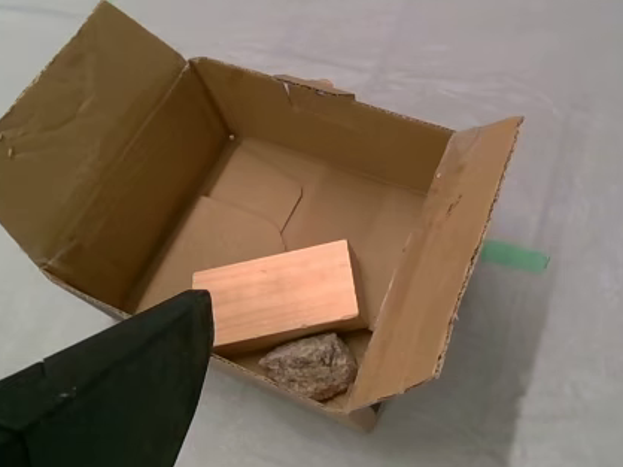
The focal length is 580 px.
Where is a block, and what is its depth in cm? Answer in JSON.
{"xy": [277, 299], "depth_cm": 42.1}
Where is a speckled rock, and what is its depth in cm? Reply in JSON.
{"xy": [313, 366], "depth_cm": 40.8}
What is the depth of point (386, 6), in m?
0.616
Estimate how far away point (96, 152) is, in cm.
40.8
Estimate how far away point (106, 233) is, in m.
0.431
